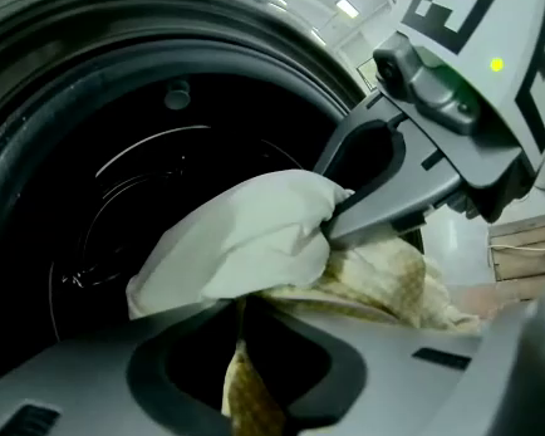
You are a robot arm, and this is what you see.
deeper object, the point at x=250, y=269 vs the point at x=344, y=130 - The point at x=344, y=130
depth at the point at x=340, y=125 - 13.9 centimeters
depth at the point at x=352, y=229 - 10.8 centimeters
the point at x=382, y=82 depth estimate - 10.3 centimeters
line length the point at x=352, y=229 to the point at x=250, y=269 - 6.3 centimeters
camera range to the point at x=271, y=55 - 11.7 centimeters
the point at x=394, y=229 to the point at x=340, y=125 straight line - 8.8 centimeters
